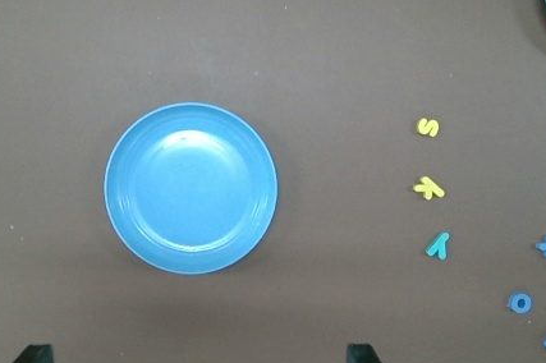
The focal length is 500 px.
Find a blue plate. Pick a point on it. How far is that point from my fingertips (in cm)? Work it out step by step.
Where the fingertips would meet: pixel (201, 355), depth ≈ 16.4 cm
Blue plate: pixel (191, 180), depth ≈ 58.6 cm
Ahead = object depth - fingertip depth = 58.6 - 16.4 = 42.2 cm
Right of the fingertips ≈ -3.9 cm
Down from the fingertips ≈ -4.7 cm
Total distance = √(ahead² + right² + down²) = √(42.2² + (-3.9)² + (-4.7)²) = 42.6 cm
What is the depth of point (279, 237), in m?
0.599
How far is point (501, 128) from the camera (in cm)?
60.1
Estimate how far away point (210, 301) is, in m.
0.600
